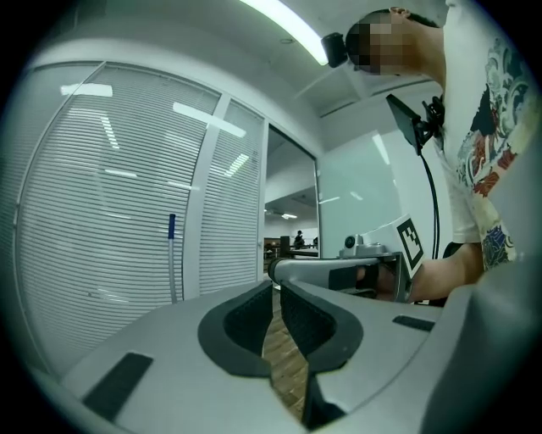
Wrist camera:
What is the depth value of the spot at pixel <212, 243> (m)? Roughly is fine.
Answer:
It's 0.73 m away.
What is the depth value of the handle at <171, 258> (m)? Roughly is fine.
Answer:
It's 0.57 m away.
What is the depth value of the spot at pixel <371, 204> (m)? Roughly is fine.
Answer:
It's 1.24 m away.
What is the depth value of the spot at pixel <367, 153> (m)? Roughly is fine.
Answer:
It's 1.26 m away.
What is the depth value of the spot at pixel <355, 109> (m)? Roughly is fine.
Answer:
It's 1.73 m away.
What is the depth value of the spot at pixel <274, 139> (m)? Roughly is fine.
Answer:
It's 1.51 m away.
